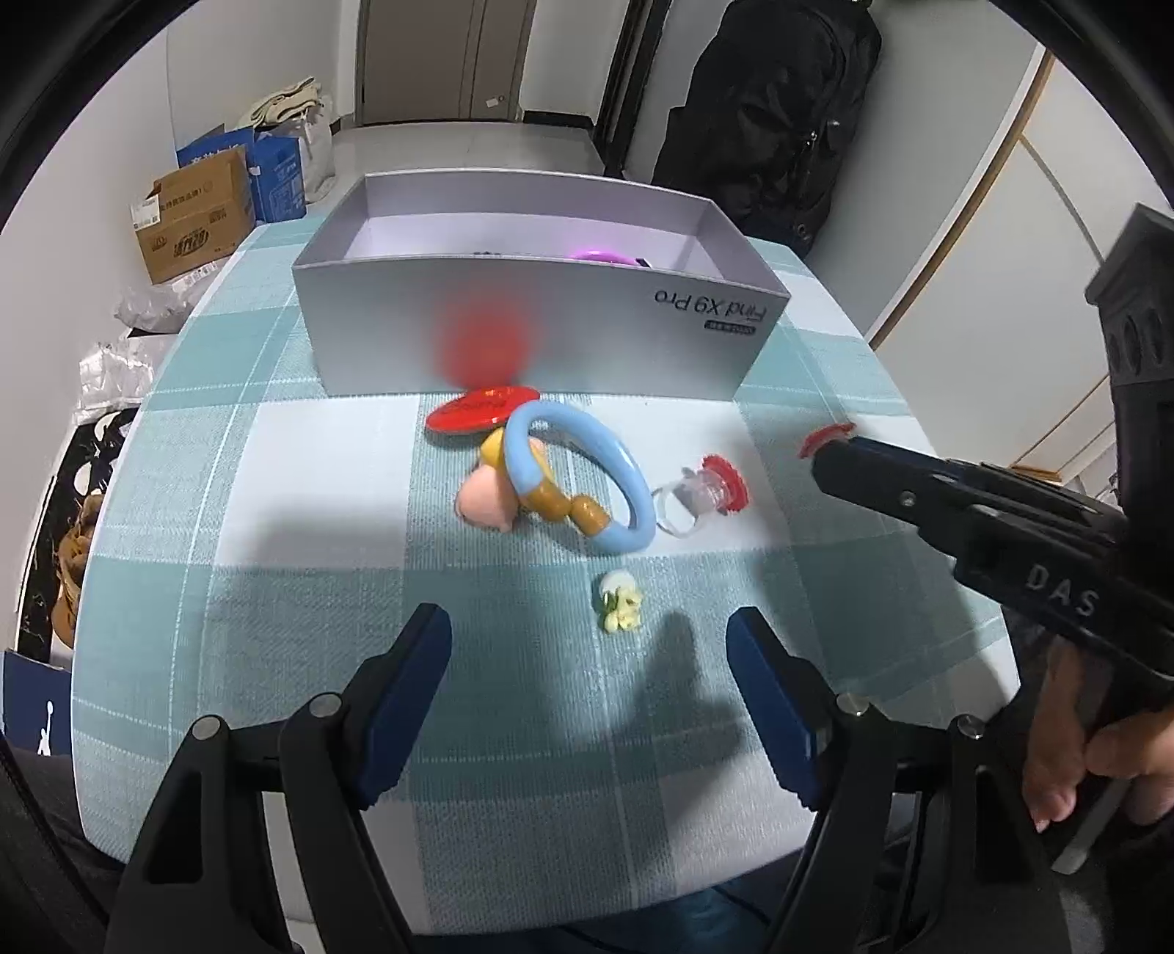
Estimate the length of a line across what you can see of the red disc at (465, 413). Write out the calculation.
Actual span: about 4.1 cm
Opposite edges: (425, 422), (540, 398)
Apparent span = sqrt((540 - 425)^2 + (422 - 398)^2) = 117 px
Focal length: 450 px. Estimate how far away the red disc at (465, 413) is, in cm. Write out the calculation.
Distance = focal length * actual span / apparent span = 450 * 4.1 / 117 = 15.8 cm
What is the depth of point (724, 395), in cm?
19.7
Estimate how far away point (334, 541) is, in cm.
13.2
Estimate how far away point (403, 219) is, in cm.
18.1
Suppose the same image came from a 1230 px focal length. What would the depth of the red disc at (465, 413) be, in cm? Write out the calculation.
Distance = focal length * actual span / apparent span = 1230 * 4.1 / 117 = 43.1 cm
